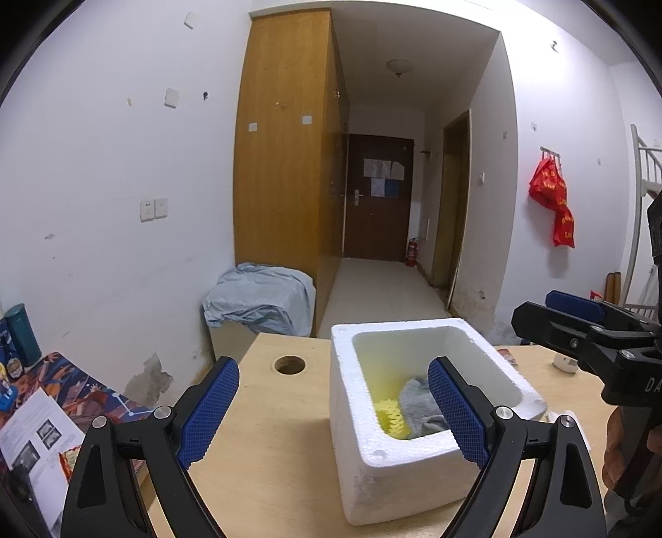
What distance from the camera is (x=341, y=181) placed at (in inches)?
120.69

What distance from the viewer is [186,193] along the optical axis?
1.047 meters

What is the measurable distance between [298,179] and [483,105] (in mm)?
1695

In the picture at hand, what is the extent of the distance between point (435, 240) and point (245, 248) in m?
2.312

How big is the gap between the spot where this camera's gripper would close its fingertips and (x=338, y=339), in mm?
130

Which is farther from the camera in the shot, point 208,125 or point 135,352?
point 208,125

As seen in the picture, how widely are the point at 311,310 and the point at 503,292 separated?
4.303 feet

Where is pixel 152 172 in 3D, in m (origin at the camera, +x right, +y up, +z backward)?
(-0.746, 0.479, -0.777)

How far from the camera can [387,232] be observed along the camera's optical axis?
3.964 m

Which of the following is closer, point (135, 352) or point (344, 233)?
point (135, 352)

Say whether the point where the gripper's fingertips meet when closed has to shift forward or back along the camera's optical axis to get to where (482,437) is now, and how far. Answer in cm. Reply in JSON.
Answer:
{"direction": "back", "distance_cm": 6.8}

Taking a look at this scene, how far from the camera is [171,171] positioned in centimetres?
90.0

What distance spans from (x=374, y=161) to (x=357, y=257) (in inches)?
63.23

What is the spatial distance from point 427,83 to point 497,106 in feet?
4.595

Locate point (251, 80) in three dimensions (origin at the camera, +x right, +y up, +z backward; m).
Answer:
(-0.547, 1.399, -1.230)

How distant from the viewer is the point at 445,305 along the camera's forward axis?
2448 millimetres

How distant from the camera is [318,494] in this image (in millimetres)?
223

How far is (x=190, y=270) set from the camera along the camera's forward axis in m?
1.172

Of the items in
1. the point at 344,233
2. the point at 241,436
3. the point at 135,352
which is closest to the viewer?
the point at 241,436

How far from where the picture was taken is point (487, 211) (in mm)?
1658

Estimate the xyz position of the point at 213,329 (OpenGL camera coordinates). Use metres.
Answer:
(-0.660, -0.227, -1.294)

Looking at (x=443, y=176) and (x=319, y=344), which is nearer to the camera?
(x=319, y=344)

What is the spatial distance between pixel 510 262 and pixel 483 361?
1550 mm

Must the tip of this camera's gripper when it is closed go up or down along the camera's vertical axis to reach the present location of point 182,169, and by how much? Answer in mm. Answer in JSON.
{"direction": "up", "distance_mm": 603}

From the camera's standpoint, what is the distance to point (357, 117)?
336.5 centimetres

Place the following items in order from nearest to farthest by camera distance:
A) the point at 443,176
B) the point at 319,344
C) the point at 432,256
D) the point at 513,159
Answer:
the point at 319,344, the point at 513,159, the point at 443,176, the point at 432,256

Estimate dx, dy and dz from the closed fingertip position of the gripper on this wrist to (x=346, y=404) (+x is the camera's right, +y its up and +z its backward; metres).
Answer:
(0.011, -0.059, -0.061)
